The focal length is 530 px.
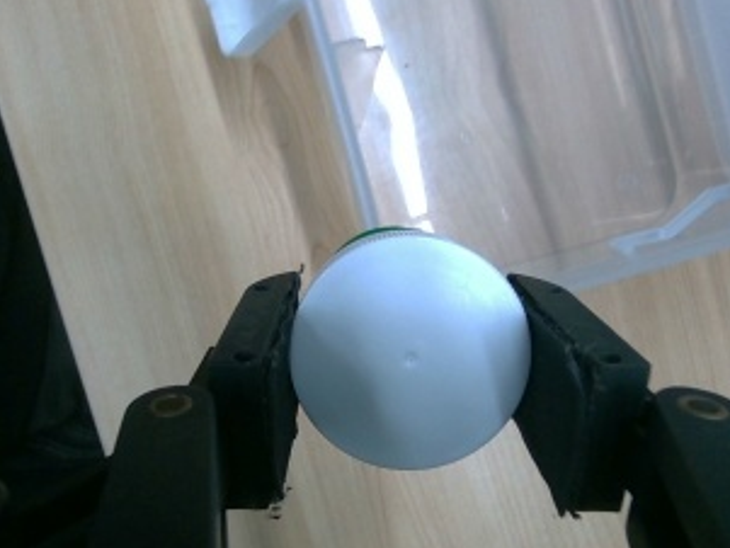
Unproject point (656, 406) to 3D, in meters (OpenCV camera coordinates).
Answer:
(0.038, 0.017, 0.068)

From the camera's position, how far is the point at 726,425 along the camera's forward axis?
0.208ft

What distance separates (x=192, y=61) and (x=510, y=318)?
242 millimetres

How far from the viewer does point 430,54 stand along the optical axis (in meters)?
0.28

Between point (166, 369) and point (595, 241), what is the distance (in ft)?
0.77

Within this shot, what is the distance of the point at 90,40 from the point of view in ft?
0.87

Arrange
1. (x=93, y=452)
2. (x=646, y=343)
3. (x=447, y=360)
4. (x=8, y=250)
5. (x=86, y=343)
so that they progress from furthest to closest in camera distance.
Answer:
(x=93, y=452)
(x=8, y=250)
(x=646, y=343)
(x=86, y=343)
(x=447, y=360)

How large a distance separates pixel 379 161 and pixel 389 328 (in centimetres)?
20.1

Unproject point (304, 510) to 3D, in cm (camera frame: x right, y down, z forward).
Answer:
(-3.1, 12.2, 27.0)

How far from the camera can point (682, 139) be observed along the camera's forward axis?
0.950 feet

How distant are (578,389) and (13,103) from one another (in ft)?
0.98

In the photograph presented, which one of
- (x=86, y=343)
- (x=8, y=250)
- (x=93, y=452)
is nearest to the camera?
(x=86, y=343)

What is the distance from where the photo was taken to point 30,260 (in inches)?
12.59

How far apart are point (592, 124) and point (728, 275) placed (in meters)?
0.11

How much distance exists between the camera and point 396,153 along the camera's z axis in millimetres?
276

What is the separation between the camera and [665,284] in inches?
11.33

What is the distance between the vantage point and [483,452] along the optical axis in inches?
10.93

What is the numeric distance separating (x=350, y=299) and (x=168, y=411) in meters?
0.03

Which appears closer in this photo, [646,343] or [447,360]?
[447,360]

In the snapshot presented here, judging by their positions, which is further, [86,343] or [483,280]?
[86,343]

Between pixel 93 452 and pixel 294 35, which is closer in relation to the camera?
pixel 294 35

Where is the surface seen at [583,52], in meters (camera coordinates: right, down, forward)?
(0.117, -0.119, 0.285)

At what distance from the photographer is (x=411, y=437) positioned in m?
0.09
